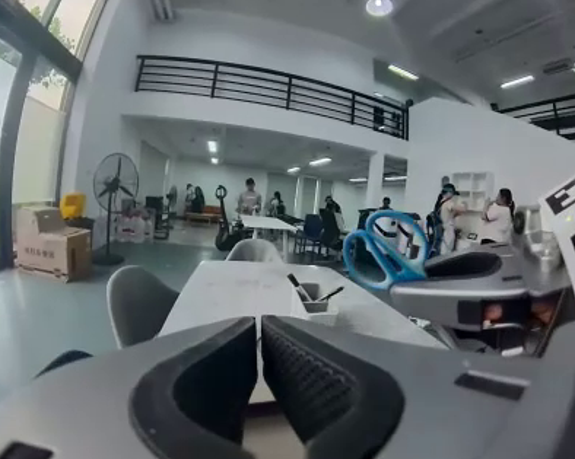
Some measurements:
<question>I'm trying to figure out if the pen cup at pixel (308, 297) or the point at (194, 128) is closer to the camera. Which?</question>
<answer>pen cup at pixel (308, 297)</answer>
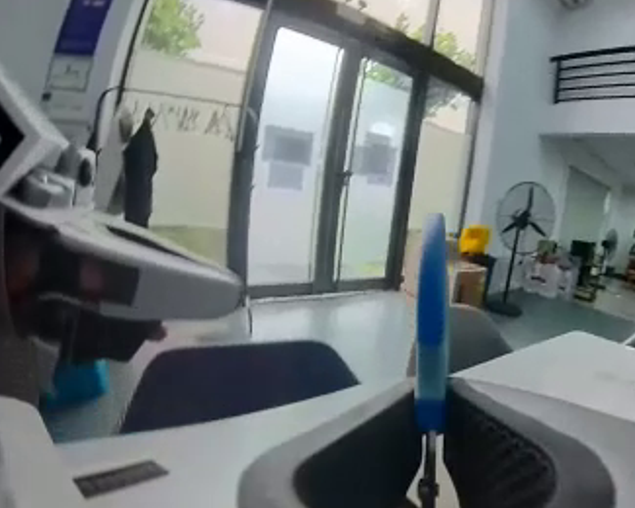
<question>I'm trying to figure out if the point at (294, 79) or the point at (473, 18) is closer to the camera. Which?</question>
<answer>point at (294, 79)</answer>
